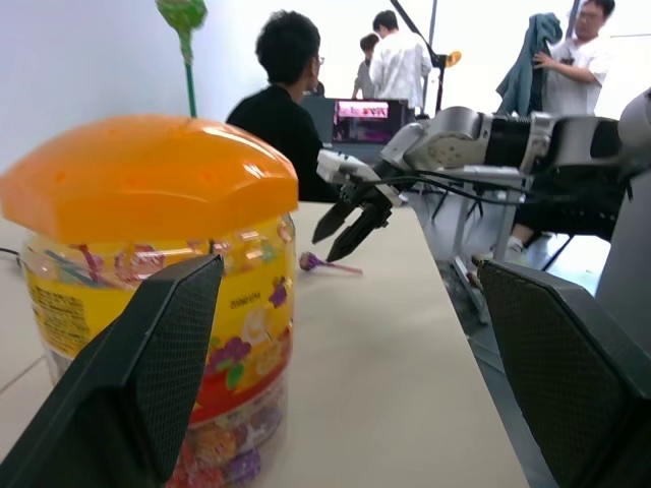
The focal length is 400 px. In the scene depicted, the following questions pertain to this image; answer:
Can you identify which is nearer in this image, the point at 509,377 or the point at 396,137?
the point at 509,377

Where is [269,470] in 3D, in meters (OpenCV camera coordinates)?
(-0.035, 0.144, 0.254)

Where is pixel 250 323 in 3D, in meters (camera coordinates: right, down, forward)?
(-0.034, 0.037, 0.188)

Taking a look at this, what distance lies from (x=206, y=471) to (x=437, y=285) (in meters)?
0.388

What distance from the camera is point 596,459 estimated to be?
2.42 inches

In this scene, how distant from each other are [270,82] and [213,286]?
41.52 inches

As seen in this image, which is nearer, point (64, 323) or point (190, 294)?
point (190, 294)

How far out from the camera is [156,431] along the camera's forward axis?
0.064m

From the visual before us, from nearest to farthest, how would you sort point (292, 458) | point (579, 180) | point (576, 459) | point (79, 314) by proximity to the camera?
point (576, 459) → point (79, 314) → point (292, 458) → point (579, 180)

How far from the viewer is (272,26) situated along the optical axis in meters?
1.004

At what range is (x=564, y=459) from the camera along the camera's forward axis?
0.221 ft

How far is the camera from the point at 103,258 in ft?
0.501

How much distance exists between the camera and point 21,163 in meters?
0.164

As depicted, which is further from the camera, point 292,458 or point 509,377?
point 292,458

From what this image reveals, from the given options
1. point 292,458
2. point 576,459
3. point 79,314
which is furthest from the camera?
point 292,458

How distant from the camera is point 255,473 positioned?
24.4cm

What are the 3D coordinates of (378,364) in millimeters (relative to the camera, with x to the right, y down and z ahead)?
(51, 112, 376)

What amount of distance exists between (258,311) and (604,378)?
0.489ft

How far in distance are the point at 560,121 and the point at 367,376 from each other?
302mm

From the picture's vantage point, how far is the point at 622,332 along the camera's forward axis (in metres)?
0.064

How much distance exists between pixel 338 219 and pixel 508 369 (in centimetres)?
43.1

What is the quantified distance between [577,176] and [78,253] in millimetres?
418

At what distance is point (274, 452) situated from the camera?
0.863ft
